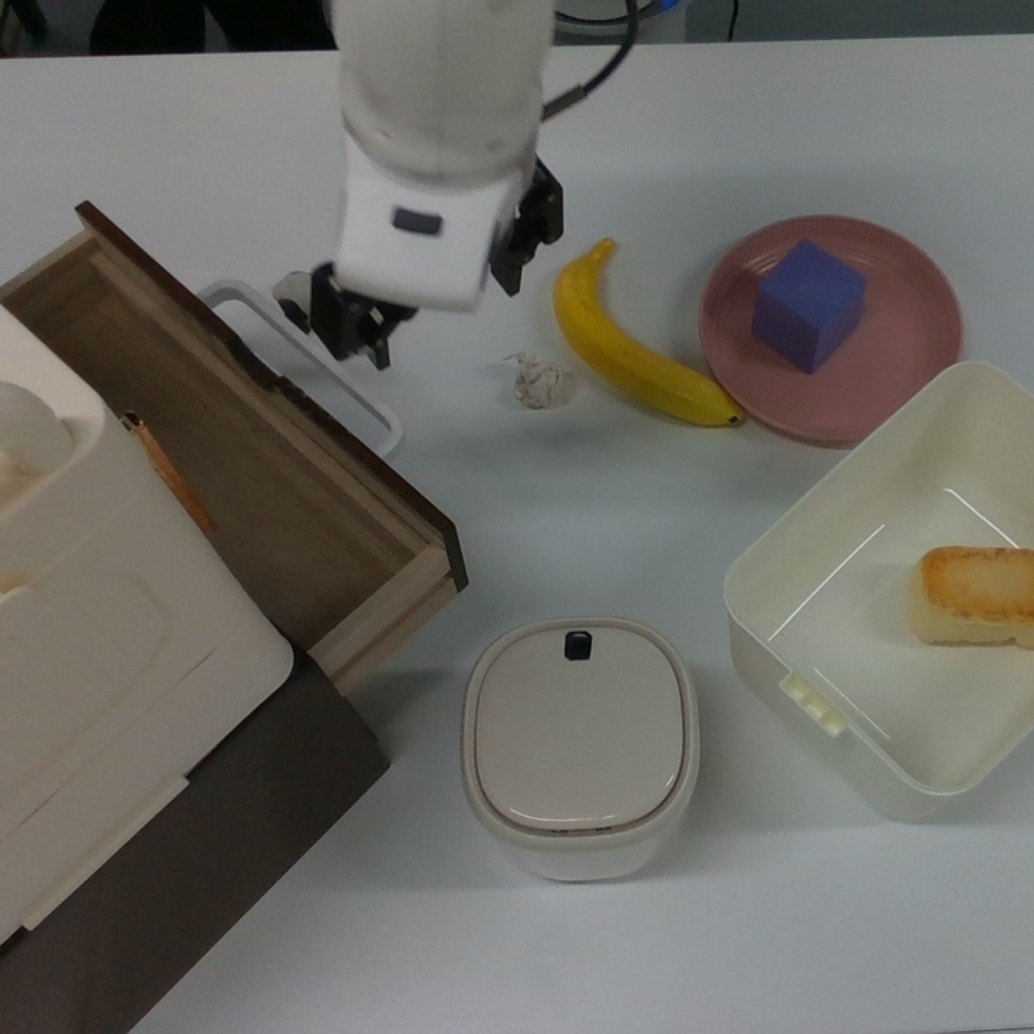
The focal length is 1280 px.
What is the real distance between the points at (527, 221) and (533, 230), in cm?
0.6
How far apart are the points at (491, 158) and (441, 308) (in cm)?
6.9
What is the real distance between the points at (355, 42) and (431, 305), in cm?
11.7
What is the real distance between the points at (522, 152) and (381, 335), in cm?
17.9
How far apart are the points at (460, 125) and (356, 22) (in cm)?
6.0
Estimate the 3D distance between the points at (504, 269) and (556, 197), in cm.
8.3
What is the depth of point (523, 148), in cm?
56.1
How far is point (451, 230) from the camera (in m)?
0.559
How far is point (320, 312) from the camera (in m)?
0.676
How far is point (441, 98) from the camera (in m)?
0.497
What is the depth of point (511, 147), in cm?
55.2
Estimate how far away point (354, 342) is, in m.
0.687
